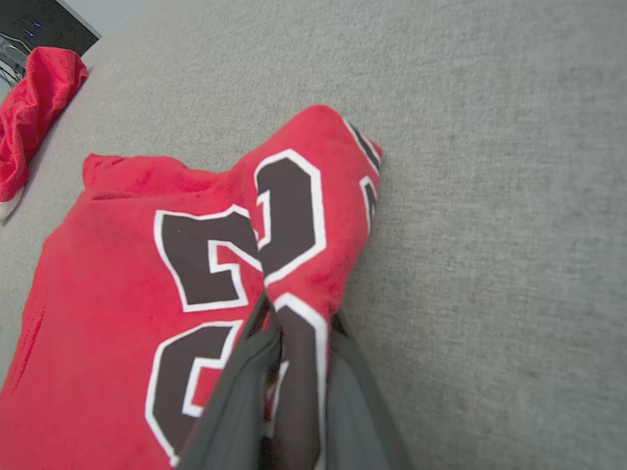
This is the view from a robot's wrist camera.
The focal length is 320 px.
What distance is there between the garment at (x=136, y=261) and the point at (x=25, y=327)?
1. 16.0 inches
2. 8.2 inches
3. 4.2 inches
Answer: 3. 4.2 inches
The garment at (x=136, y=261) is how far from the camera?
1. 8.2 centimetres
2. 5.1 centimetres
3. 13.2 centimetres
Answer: 3. 13.2 centimetres
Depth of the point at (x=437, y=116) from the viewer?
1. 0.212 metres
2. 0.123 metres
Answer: 2. 0.123 metres
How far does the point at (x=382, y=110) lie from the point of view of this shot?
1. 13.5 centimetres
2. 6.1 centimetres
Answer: 1. 13.5 centimetres
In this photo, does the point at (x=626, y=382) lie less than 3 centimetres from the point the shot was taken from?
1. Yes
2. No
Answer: 2. No
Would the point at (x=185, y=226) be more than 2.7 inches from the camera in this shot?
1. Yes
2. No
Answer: 1. Yes
